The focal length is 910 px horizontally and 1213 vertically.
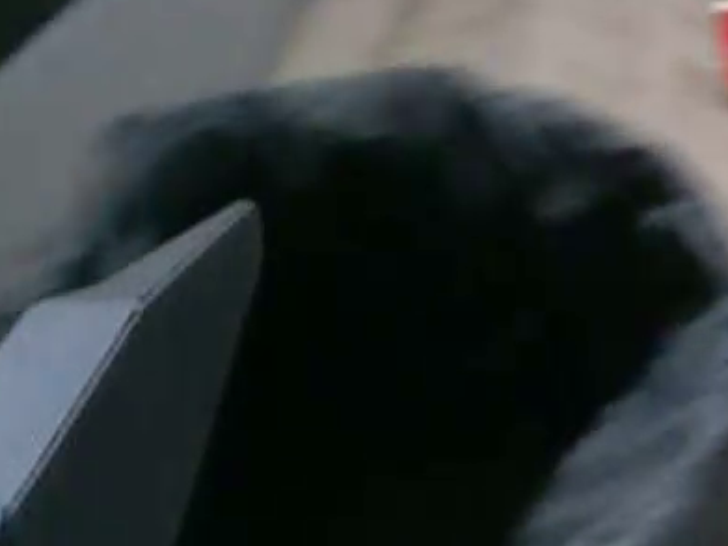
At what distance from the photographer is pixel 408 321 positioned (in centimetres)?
44.6

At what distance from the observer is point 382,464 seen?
48.1 cm

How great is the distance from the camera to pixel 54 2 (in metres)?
0.790

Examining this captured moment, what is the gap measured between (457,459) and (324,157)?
0.137 meters

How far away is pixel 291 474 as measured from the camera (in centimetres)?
46.7

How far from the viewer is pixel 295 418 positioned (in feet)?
1.504

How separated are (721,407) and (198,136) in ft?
0.791

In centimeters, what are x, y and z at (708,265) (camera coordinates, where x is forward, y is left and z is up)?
(28.8, -11.3, 0.1)

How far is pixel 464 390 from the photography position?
45.4cm

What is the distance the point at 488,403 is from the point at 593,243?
0.335ft

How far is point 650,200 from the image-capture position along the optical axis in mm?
338

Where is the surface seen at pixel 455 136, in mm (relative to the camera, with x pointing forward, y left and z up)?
(407, -41, 45)

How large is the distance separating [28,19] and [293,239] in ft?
1.382

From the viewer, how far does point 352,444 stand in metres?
0.475

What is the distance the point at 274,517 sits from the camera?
0.467 m

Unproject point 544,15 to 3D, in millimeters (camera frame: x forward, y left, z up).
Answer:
(1174, -236, 253)

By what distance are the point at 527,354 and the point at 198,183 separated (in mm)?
156
